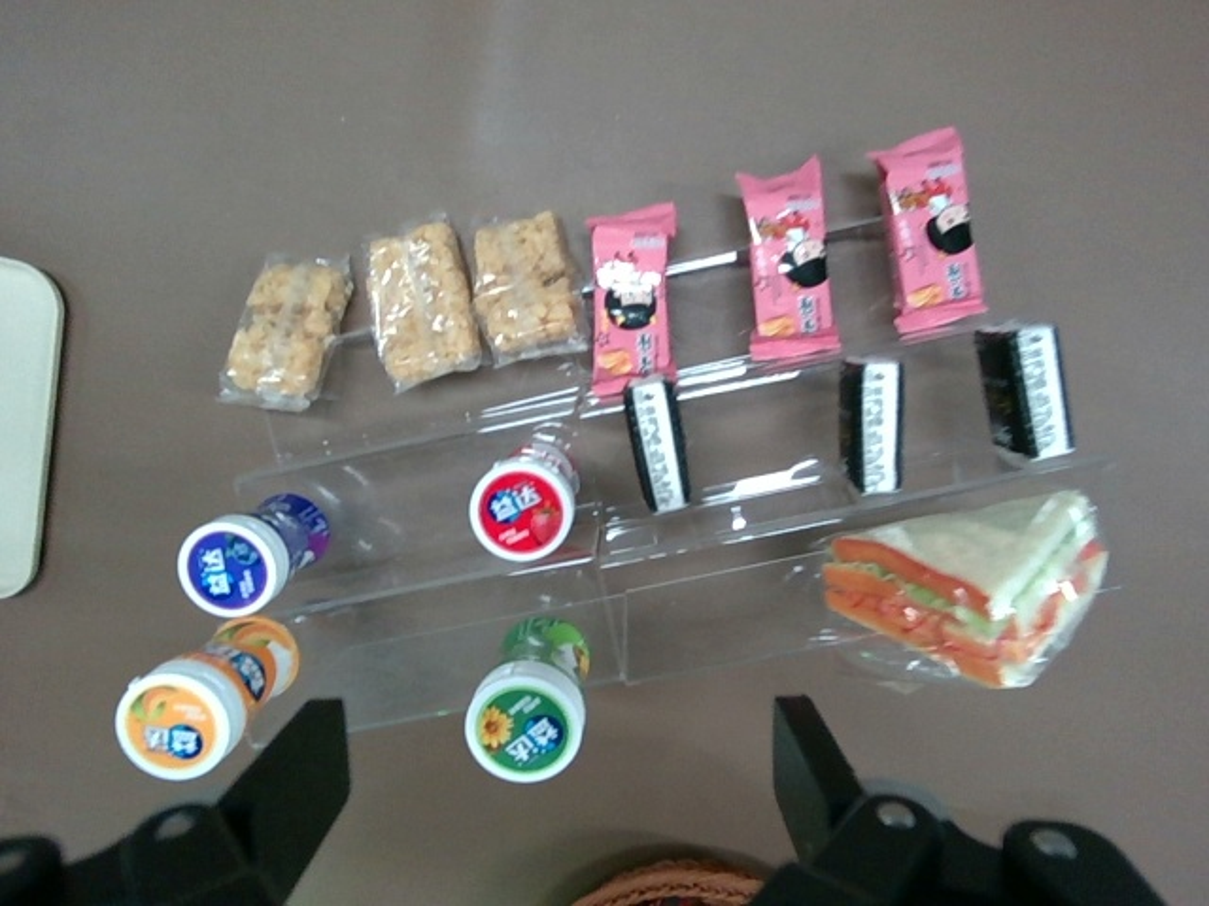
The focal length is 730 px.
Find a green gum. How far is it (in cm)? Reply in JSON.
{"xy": [526, 714], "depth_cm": 33.8}
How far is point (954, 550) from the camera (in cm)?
34.3
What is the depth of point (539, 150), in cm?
52.3
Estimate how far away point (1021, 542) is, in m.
0.339
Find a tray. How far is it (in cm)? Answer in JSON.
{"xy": [21, 435], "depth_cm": 56.0}
